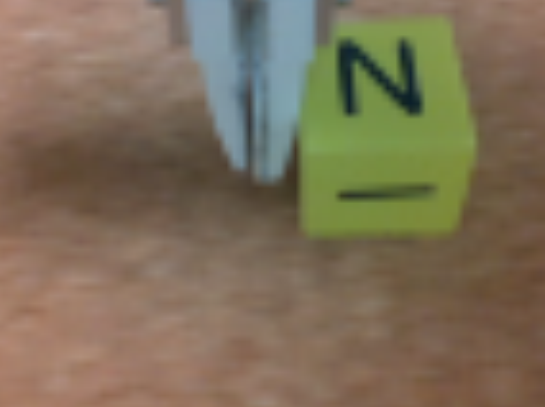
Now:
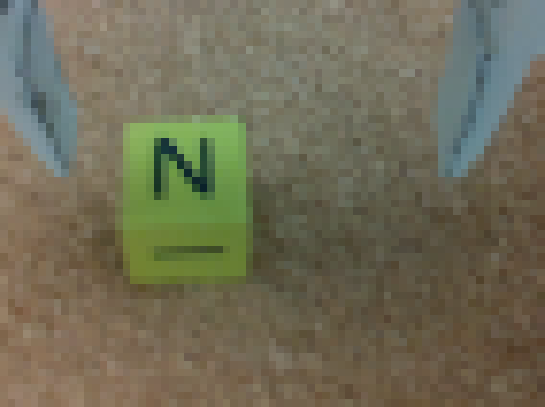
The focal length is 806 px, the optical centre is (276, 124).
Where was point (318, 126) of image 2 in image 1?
out of view
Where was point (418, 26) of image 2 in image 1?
out of view
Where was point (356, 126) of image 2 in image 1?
out of view
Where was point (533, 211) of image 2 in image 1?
out of view
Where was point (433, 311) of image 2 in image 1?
out of view
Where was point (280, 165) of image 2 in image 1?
out of view
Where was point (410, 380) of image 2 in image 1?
out of view
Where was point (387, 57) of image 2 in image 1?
out of view
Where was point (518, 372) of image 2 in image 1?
out of view
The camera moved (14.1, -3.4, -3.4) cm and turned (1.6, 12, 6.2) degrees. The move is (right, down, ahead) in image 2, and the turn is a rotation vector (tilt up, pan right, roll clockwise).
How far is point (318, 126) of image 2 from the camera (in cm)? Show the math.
Match in image 1: out of view, so can't triangulate
Depth ≈ 27.9 cm
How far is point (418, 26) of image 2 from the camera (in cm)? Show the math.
Match in image 1: out of view, so can't triangulate
Depth ≈ 31.2 cm
